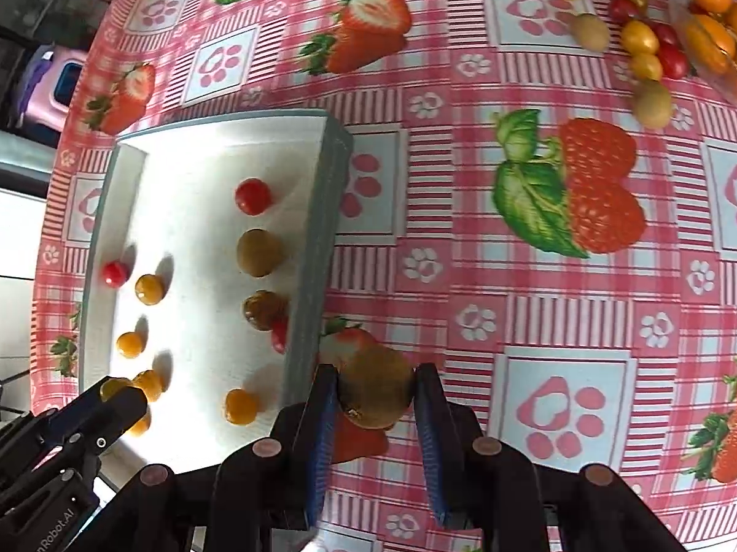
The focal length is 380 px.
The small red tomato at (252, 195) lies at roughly 21 cm from the camera.
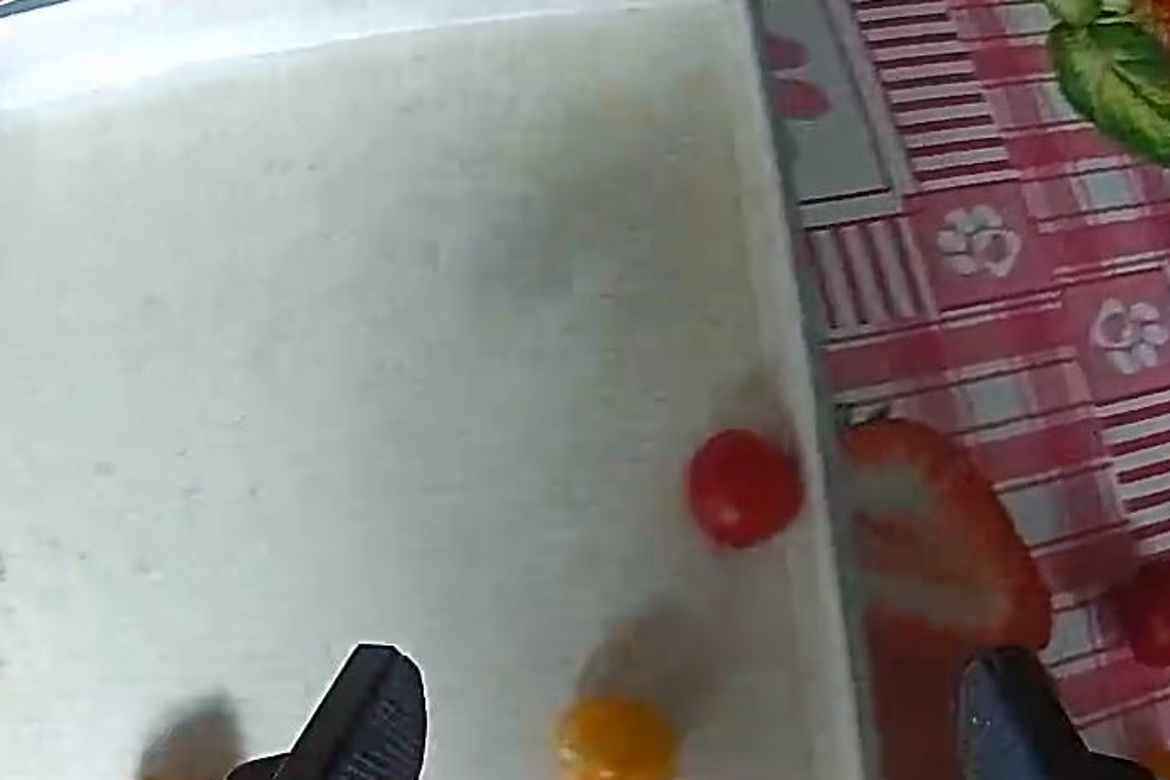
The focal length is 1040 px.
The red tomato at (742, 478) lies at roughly 18 cm from the camera.
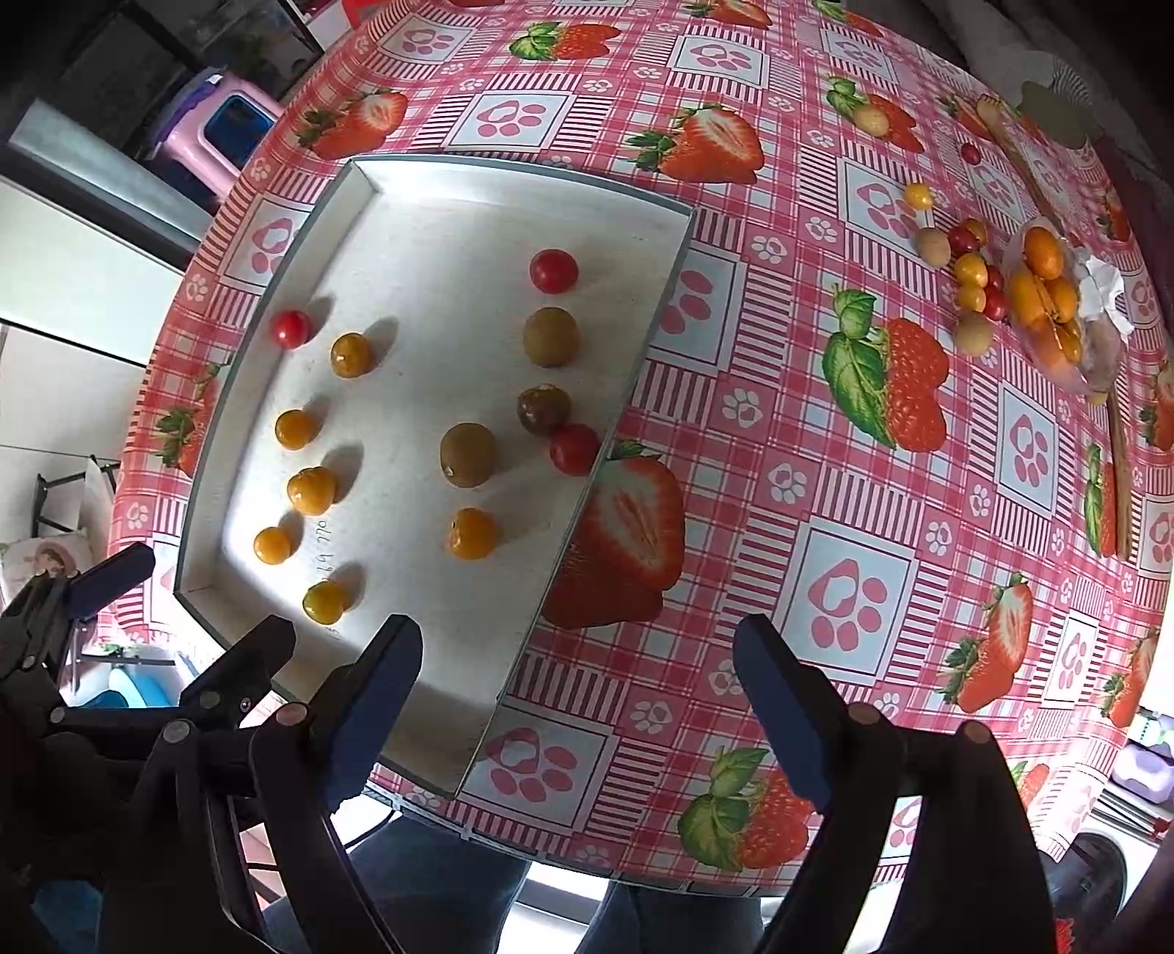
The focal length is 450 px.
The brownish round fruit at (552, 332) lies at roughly 18 cm from the camera.
